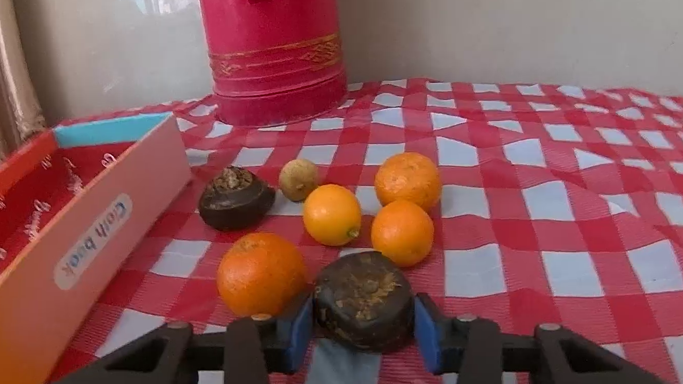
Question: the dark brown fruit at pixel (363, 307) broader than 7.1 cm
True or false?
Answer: False.

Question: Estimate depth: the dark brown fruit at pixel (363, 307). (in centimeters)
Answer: 12.3 cm.

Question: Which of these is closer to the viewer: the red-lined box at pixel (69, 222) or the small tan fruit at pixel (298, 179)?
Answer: The red-lined box.

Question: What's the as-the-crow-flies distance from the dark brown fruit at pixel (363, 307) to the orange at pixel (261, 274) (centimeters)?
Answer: 5.1 cm.

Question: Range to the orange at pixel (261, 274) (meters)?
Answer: 0.153 m.

